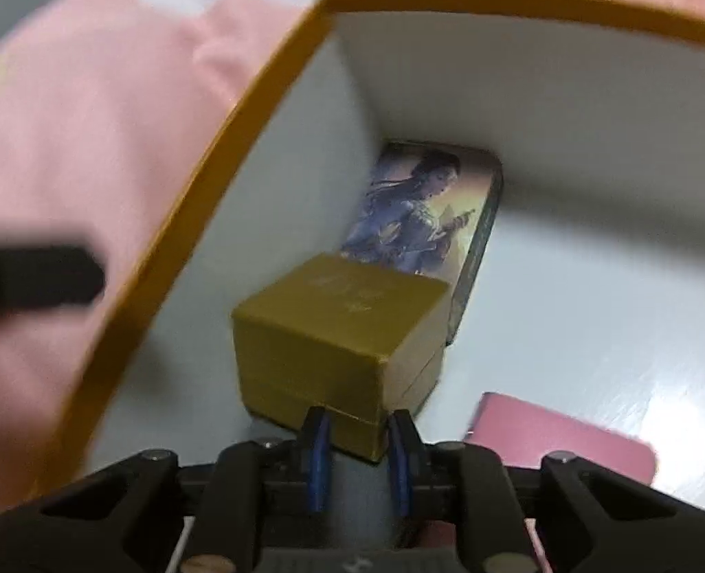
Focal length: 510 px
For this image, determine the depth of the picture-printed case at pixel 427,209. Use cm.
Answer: 21.7 cm
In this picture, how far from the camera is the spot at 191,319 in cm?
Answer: 15.8 cm
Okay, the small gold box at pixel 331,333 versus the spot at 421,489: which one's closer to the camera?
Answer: The spot at 421,489
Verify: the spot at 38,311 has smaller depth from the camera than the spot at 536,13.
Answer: Yes
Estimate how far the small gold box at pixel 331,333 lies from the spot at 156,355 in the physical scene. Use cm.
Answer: 5.4 cm
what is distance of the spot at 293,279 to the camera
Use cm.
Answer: 18.9 cm
